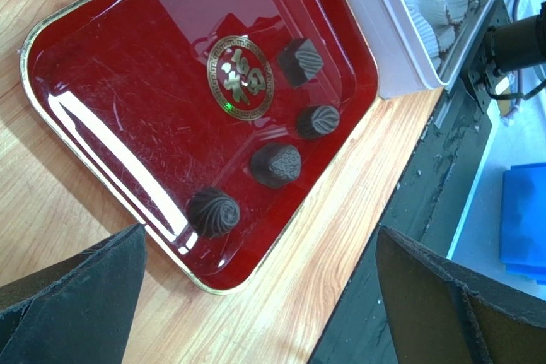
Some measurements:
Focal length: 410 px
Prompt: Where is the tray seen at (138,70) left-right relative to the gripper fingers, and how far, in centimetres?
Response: left 6.7 cm

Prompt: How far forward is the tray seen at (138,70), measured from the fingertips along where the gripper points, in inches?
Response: around 4.2 in

